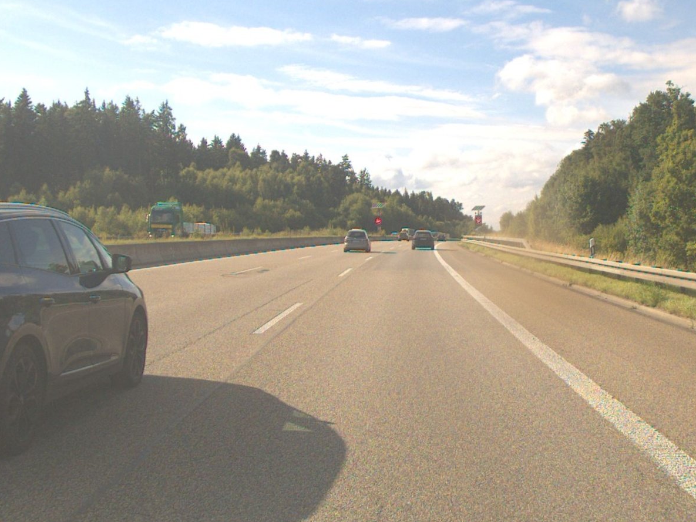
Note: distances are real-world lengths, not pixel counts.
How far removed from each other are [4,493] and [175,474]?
38.2 inches

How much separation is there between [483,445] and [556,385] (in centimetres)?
287

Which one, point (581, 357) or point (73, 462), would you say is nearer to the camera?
point (73, 462)

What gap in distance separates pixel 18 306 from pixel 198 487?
1.66 metres

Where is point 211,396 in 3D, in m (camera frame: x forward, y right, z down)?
(8.63, -1.21, 1.15)

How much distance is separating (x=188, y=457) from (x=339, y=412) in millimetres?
1828

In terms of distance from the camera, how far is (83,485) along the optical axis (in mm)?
5784

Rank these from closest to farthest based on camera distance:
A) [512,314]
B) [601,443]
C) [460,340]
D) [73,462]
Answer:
[73,462] → [601,443] → [460,340] → [512,314]

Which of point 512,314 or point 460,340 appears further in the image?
point 512,314

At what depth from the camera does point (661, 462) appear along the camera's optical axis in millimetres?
6214

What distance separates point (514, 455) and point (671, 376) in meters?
4.48

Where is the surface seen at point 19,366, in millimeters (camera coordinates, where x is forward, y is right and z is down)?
(6329, -2116, 649)

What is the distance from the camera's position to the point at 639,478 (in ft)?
19.2

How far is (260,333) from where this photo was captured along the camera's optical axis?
45.1 ft

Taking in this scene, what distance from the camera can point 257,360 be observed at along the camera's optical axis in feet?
36.0

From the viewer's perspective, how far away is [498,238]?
65.2 meters

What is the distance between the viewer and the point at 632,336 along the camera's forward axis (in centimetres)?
1367

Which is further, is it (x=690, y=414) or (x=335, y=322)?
(x=335, y=322)

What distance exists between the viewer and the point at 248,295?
71.0ft

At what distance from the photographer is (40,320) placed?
6700 mm

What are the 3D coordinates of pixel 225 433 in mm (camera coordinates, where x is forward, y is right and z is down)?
(7121, -894, 1209)

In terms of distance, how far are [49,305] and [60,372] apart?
1.58 feet

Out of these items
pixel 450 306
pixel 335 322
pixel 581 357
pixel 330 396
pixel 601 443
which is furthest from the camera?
pixel 450 306
